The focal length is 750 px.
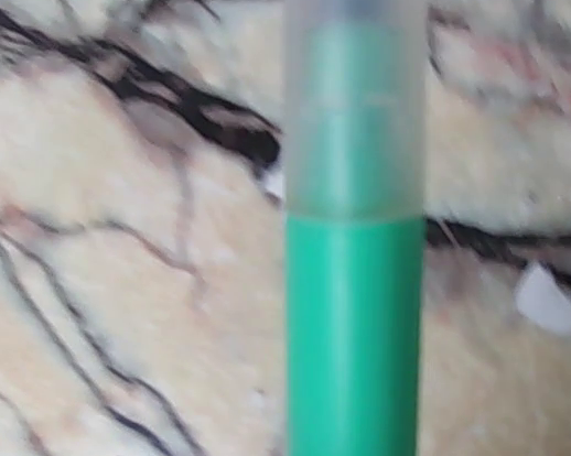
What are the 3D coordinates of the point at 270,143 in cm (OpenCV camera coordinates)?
(-0.4, -2.0, 17.5)

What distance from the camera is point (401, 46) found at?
0.074 m

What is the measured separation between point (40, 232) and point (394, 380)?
0.473ft

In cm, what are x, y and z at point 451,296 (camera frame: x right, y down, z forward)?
(3.5, 1.5, 15.4)

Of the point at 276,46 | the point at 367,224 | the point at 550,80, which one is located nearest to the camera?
the point at 367,224

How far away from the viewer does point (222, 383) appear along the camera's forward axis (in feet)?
0.552

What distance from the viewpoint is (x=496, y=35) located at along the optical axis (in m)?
0.162

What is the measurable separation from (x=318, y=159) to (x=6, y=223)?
15.0 centimetres

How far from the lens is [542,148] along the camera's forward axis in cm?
15.3

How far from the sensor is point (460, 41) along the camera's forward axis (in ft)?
0.539

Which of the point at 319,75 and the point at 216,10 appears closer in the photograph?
the point at 319,75

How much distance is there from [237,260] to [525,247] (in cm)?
6.5

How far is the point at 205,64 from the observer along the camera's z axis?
0.611 feet

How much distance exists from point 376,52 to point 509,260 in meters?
0.091

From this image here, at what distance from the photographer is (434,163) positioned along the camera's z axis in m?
0.161

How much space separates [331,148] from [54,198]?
0.139 meters

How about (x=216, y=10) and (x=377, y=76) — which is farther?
(x=216, y=10)

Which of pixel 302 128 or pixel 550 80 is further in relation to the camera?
pixel 550 80

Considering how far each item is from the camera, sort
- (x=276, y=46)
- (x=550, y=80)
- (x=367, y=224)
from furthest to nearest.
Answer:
1. (x=276, y=46)
2. (x=550, y=80)
3. (x=367, y=224)

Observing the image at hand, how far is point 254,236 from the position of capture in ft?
0.565

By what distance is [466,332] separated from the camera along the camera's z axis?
5.97 inches

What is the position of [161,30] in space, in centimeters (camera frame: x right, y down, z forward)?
(-3.4, -5.3, 19.3)
